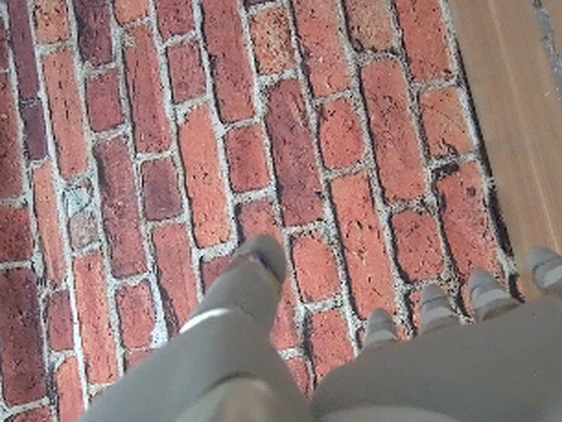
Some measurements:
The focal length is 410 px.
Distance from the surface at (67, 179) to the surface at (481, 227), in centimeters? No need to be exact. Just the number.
61
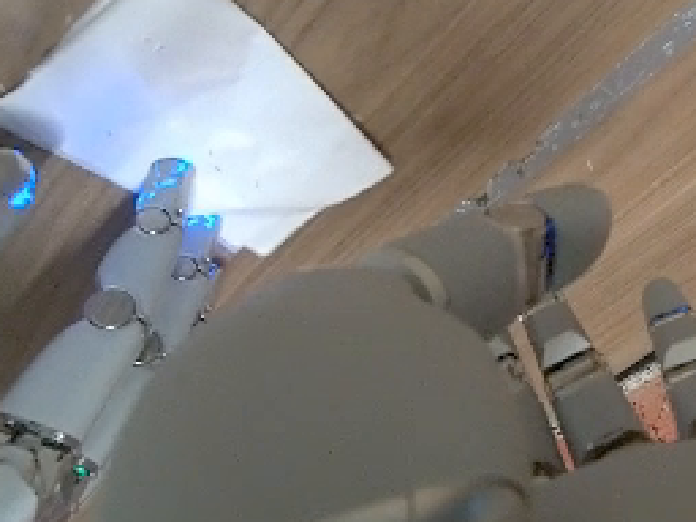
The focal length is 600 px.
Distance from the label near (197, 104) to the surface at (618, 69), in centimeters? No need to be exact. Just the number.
16
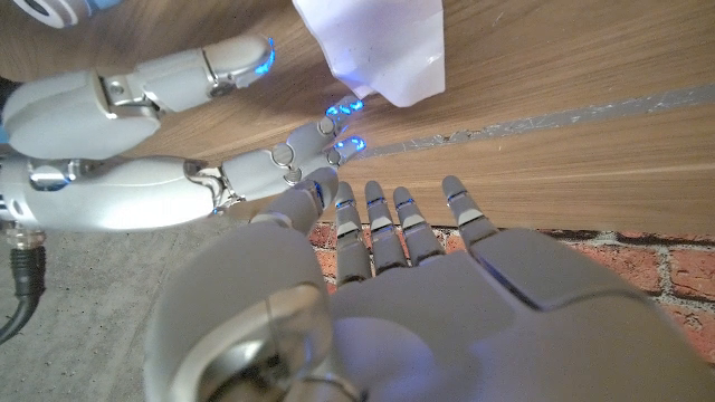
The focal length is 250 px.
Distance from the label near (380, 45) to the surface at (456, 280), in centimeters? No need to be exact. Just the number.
17
